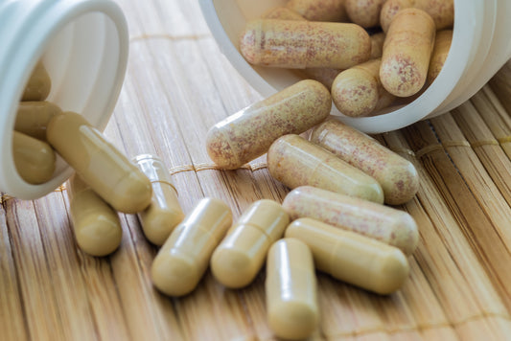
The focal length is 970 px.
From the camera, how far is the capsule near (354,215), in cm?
Maybe 14.5 centimeters.
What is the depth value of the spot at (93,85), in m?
The spot at (93,85) sits about 0.159 meters away.
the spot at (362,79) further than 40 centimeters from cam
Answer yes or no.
no
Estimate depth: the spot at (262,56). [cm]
The depth is 17.1 centimeters.
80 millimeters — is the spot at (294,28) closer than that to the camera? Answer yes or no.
no
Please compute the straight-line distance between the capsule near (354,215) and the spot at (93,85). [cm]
Roughly 4.8 centimeters.
